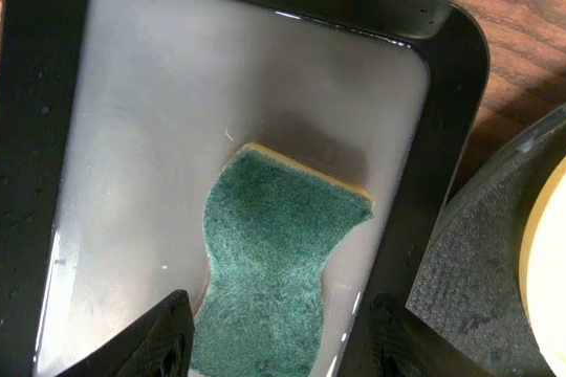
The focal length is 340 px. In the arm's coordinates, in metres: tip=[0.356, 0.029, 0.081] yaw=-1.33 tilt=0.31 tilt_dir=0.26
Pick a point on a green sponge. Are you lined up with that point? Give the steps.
Green sponge: pixel (281, 214)
Going straight down, the gripper lands at: (279, 244)
Gap right in the picture: about 0.001 m
Gap up in the picture: about 0.014 m
Picture right, in the arm's axes = (cos(yaw), sin(yaw)) = (cos(-1.33), sin(-1.33)) = (0.238, -0.971)
Picture up, in the arm's axes = (-sin(yaw), cos(yaw)) = (0.971, 0.238)
Move = gap right * picture right + gap up * picture up = 0.001 * (0.238, -0.971) + 0.014 * (0.971, 0.238) = (0.014, 0.002) m
New position = tip + move = (0.356, 0.029) + (0.014, 0.002) = (0.370, 0.031) m
Length of the move = sqrt(0.014^2 + 0.002^2) = 0.014 m
Lined up (within 0.02 m)? 0.014 < 0.02, so yes
